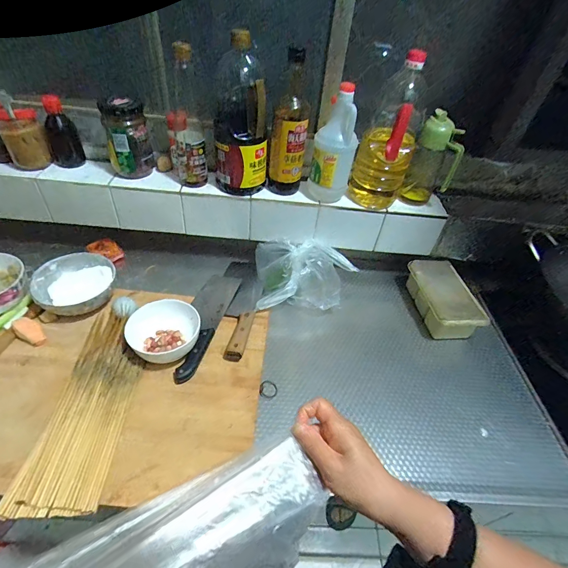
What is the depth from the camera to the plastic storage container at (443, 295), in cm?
79.4
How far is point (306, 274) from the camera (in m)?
0.730
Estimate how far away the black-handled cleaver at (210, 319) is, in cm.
71.1
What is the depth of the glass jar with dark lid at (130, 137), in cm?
72.6
